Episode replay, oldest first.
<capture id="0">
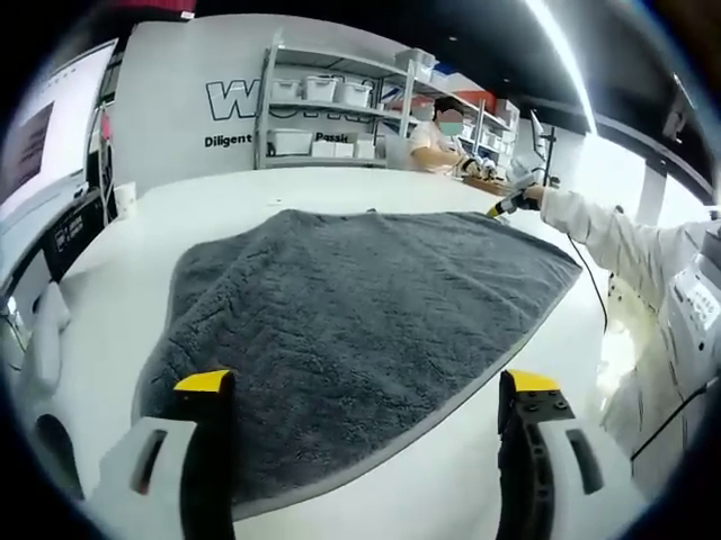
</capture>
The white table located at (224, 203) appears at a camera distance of four hundred fifty-five millimetres.
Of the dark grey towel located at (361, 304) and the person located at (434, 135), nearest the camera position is the dark grey towel.
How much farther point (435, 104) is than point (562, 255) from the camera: nine hundred forty-three millimetres.
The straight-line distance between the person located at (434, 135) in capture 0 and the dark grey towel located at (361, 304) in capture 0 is one thousand six hundred thirty-one millimetres.
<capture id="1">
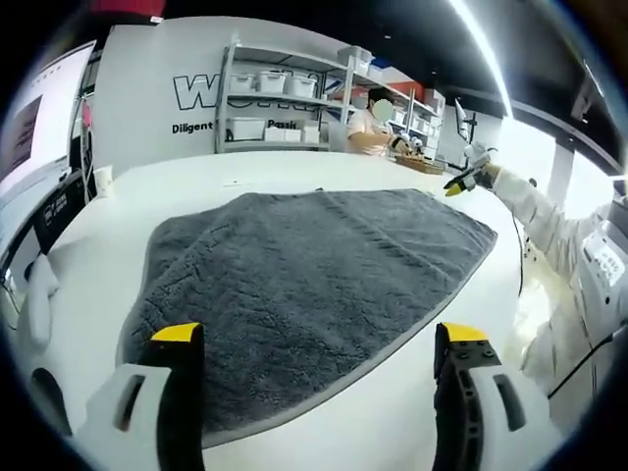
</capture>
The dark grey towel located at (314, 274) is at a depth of two hundred twelve millimetres.
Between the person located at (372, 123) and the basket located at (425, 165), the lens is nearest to the basket.
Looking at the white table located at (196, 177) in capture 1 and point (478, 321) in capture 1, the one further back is the white table located at (196, 177) in capture 1.
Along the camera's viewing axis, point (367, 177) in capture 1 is six hundred eighty-four millimetres out.
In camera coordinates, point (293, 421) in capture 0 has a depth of one hundred ten millimetres.
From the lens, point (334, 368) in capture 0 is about one hundred forty-eight millimetres away.
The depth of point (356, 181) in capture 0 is seven hundred seventy-one millimetres.
